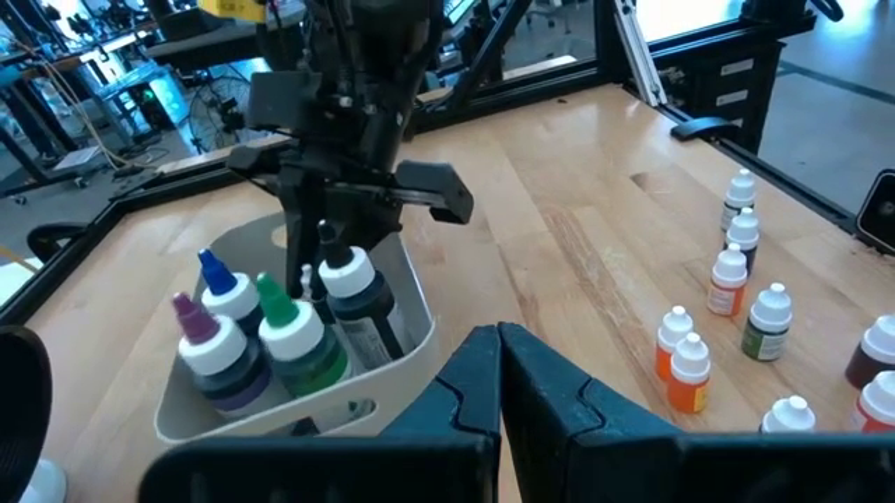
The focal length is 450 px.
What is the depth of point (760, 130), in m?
0.702
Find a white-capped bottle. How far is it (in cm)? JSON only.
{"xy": [765, 330], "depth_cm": 24.0}
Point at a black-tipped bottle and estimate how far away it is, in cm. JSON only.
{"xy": [361, 302], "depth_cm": 24.9}
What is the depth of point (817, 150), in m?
2.092
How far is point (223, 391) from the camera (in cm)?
22.6
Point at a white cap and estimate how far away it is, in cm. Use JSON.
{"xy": [790, 414], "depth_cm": 18.6}
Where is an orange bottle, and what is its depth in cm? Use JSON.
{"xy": [691, 363], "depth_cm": 22.1}
